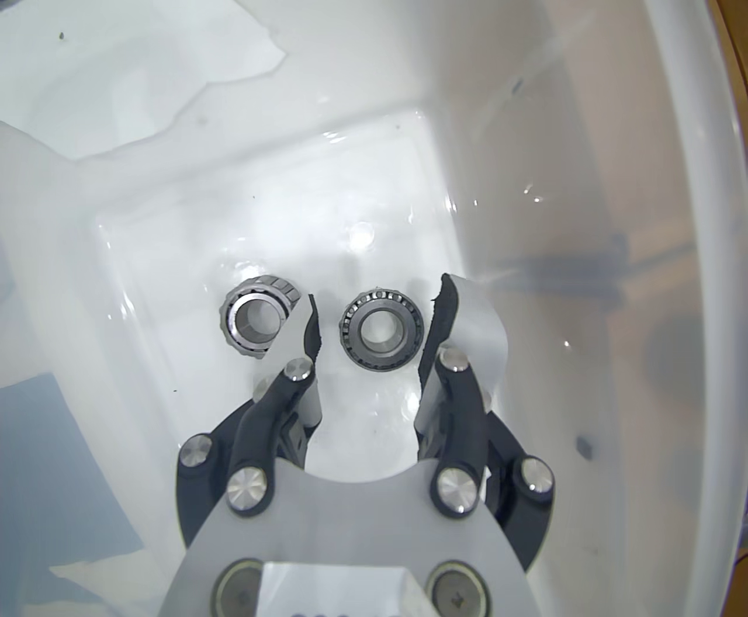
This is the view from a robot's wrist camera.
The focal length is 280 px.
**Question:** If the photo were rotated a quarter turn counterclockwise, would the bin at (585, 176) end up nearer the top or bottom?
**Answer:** top

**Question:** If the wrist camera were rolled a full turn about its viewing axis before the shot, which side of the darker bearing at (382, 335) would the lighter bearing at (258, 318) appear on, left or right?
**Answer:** left

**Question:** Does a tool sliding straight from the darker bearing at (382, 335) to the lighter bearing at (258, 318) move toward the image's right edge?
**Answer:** no

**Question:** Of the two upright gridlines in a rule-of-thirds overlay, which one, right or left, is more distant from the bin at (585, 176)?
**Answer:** left

